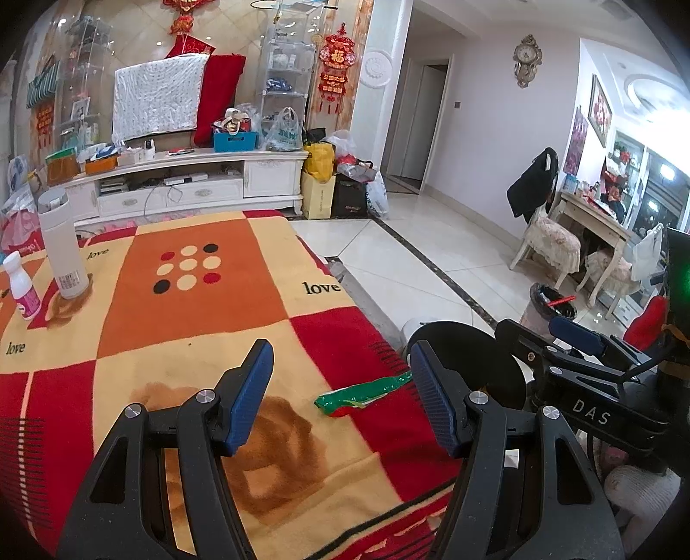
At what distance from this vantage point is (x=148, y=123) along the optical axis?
1.29 m

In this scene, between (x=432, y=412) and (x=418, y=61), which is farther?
(x=418, y=61)

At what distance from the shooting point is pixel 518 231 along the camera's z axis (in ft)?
7.24

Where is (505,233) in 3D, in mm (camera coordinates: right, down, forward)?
(1684, -497, 2332)

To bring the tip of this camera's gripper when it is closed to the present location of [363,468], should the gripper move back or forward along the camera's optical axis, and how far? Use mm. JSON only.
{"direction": "forward", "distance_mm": 55}

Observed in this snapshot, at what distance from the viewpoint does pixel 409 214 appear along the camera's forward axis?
242.6 cm

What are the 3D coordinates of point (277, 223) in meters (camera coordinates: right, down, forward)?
(-0.139, -0.128, 0.564)

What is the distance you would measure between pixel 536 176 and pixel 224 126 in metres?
2.20

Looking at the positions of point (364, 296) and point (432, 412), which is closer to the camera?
point (432, 412)

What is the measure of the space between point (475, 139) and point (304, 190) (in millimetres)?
2144

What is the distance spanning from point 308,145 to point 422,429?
1.88 meters

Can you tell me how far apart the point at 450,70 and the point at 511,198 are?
2243 mm

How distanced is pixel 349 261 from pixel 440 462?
52.41 inches

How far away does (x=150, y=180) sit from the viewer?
1419 millimetres

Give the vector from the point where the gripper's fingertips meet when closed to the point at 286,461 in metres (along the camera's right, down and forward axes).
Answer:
(-0.046, 0.117, 0.053)

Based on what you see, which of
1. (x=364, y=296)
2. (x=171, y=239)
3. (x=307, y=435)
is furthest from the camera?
(x=364, y=296)

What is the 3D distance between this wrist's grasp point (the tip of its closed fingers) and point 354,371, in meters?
0.16

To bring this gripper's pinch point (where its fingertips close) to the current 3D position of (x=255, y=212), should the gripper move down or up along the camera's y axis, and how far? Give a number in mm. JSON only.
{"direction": "up", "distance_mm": 202}

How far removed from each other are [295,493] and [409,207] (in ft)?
9.05

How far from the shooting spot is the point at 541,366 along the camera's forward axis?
0.345ft

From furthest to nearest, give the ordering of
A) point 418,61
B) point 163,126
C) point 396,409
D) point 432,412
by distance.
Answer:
point 418,61, point 163,126, point 396,409, point 432,412

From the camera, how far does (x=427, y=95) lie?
3.31m

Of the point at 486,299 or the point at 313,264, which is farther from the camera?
the point at 486,299

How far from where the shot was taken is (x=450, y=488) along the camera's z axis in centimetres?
16.9

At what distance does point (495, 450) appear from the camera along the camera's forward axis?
2.07 inches

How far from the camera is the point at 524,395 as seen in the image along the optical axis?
296mm

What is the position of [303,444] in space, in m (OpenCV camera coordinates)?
(-0.033, 0.143, 0.199)
